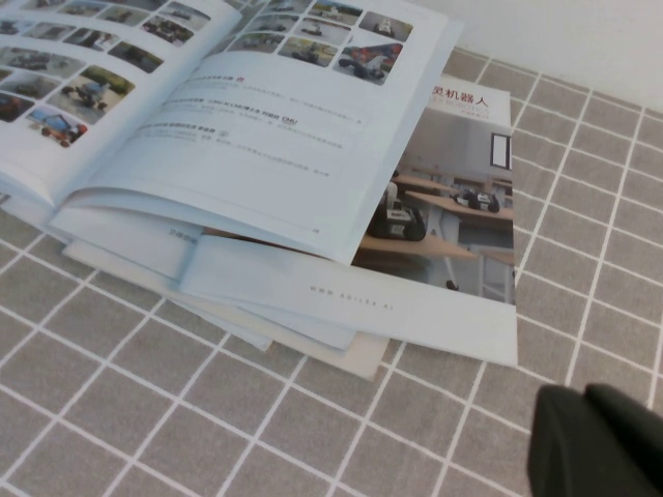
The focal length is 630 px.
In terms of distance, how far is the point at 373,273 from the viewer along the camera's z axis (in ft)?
1.334

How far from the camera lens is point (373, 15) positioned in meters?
0.519

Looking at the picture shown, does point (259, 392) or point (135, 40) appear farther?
point (135, 40)

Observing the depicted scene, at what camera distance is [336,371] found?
0.367 m

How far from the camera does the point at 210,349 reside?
14.43 inches

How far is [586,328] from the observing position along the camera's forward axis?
40.7 cm

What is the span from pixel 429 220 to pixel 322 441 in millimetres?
182

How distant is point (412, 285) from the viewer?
40.6 centimetres

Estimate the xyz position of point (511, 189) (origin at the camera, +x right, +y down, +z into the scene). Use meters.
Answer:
(0.138, -0.055, 0.480)

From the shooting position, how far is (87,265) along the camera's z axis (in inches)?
15.52

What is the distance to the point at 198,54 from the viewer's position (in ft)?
1.727

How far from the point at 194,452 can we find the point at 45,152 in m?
0.233

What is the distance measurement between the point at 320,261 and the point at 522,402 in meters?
0.148

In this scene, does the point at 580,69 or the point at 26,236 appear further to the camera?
the point at 580,69

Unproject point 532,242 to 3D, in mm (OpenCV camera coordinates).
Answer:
(146, -14, 451)

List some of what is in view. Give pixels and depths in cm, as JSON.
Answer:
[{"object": "book", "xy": [259, 124], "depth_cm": 42.2}]

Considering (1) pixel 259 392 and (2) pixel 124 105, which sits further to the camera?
(2) pixel 124 105

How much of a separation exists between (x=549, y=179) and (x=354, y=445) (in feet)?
0.911
